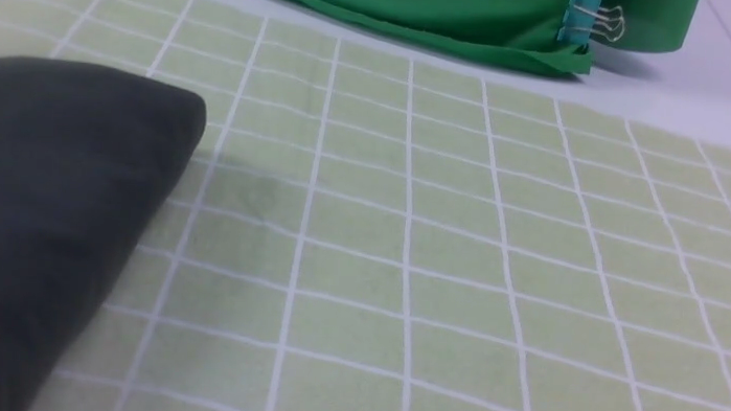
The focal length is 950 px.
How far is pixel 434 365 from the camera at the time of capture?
36.7 cm

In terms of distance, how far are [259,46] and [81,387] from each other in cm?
31.9

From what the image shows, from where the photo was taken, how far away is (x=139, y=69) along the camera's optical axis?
50.6 cm

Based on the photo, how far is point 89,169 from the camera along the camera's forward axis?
34.8 centimetres

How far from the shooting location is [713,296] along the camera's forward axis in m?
0.477

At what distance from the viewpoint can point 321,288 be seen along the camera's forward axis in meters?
0.388

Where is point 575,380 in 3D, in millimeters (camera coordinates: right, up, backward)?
(85, -71, -386)

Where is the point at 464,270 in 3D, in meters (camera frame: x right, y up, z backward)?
(0.045, -0.030, -0.433)

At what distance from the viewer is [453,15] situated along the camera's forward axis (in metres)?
0.663

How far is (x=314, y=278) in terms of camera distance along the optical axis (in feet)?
1.287

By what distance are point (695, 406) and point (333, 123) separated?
235 millimetres

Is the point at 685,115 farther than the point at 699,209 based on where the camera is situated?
Yes

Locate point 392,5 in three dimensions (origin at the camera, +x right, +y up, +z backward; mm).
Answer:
(18, 135, -661)

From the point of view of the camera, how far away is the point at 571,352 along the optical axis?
1.315ft

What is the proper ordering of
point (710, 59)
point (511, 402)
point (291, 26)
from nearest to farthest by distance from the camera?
point (511, 402) < point (291, 26) < point (710, 59)

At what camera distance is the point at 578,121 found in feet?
2.042

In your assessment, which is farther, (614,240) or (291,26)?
(291,26)

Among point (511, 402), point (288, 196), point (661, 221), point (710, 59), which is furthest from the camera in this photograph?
point (710, 59)

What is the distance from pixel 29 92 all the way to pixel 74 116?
24mm

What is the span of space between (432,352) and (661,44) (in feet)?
1.430

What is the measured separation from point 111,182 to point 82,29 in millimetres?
209

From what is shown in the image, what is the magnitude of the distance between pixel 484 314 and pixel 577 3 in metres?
0.329

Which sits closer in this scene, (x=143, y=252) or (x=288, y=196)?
(x=143, y=252)
